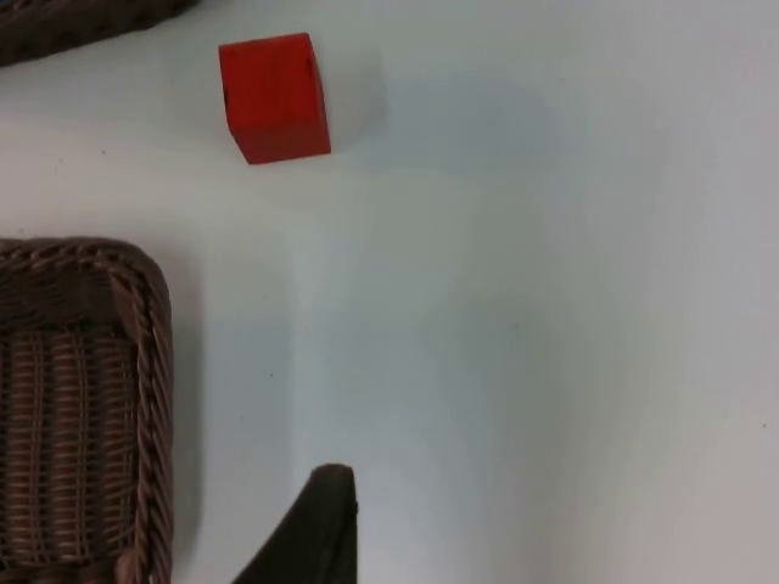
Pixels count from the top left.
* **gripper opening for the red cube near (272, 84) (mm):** 52
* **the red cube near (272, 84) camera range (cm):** 40
